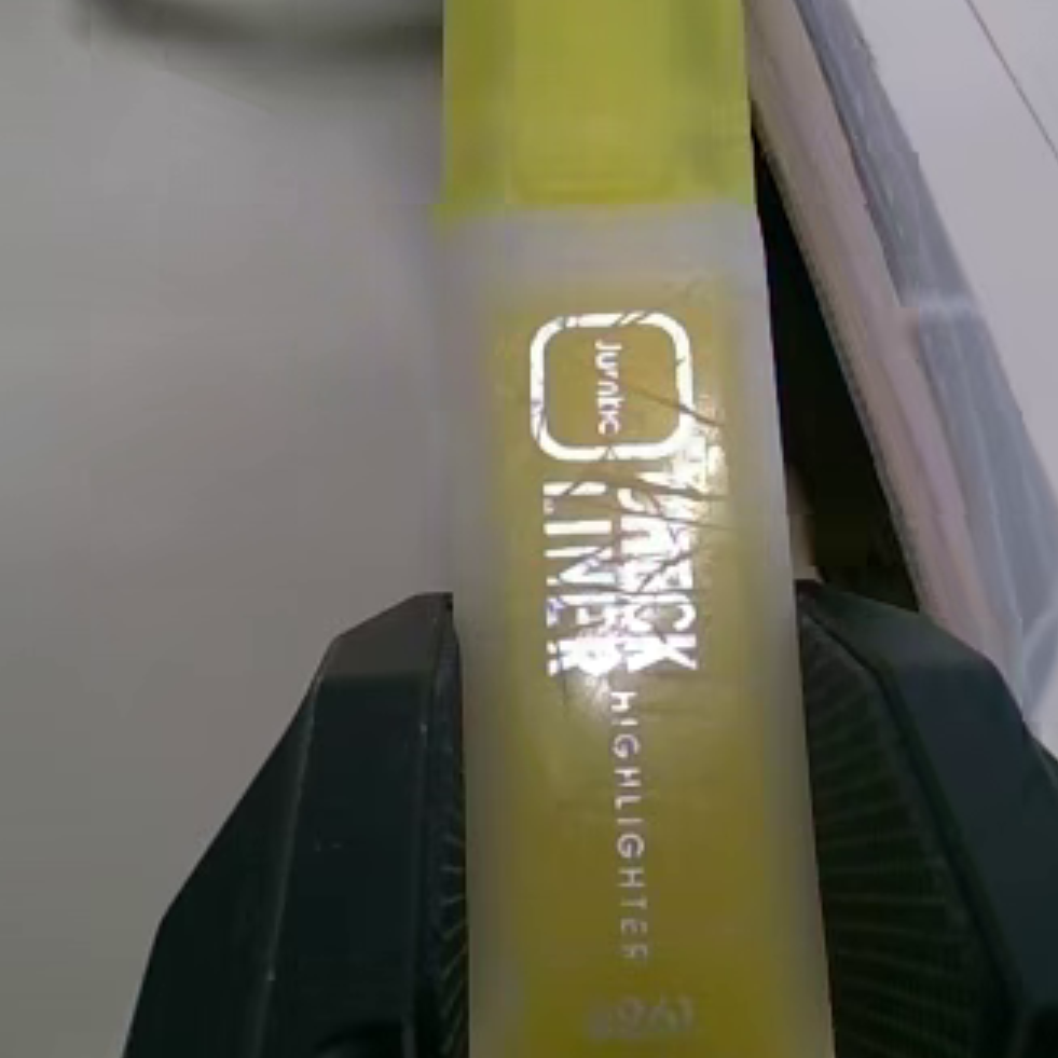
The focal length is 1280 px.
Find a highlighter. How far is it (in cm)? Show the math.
Pixel: (635, 632)
Endpoints: (453, 598), (789, 587)
Size in the image = √((789 - 453)² + (598 - 587)²) = 336 px
True size ≈ 2.3 cm
Depth = focal length · true size / size in the image = 1280 · 2.3 / 336 = 8.8 cm
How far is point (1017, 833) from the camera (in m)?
0.065
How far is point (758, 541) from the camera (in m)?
0.087
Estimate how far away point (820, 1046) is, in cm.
8.0
